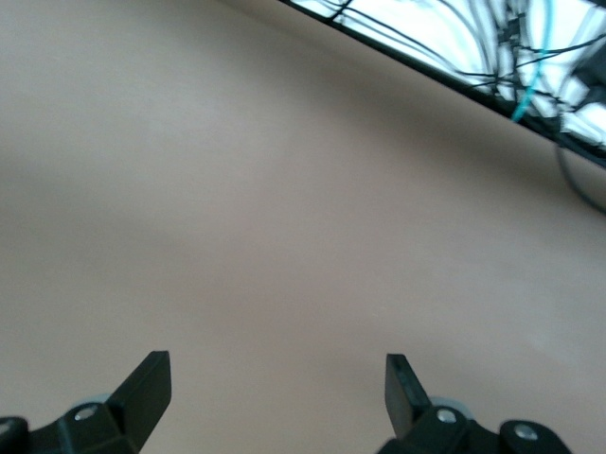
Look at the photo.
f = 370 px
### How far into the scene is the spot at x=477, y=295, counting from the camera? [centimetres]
55.2

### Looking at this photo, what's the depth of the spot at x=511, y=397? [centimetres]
55.2

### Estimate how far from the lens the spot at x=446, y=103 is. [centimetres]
54.8

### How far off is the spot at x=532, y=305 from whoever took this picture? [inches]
21.6

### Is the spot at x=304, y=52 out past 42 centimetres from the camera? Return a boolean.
true

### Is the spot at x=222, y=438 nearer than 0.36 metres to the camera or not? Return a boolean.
false

